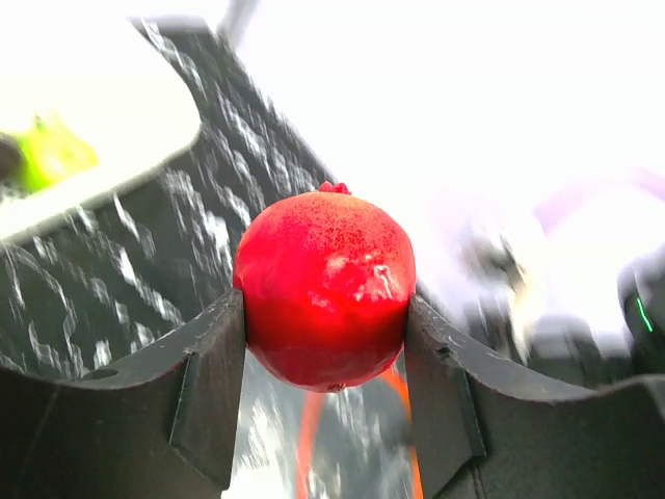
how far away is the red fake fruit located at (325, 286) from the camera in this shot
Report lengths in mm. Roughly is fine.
~125 millimetres
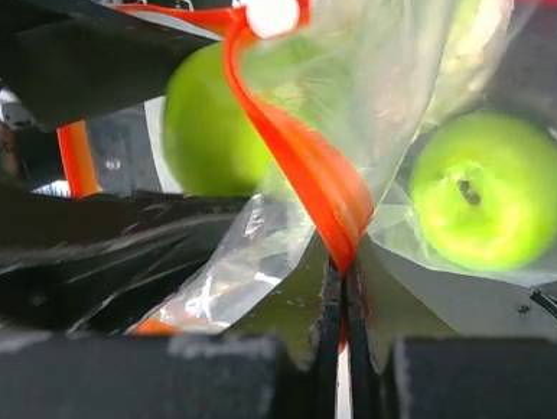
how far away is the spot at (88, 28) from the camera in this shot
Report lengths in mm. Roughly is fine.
~188 millimetres
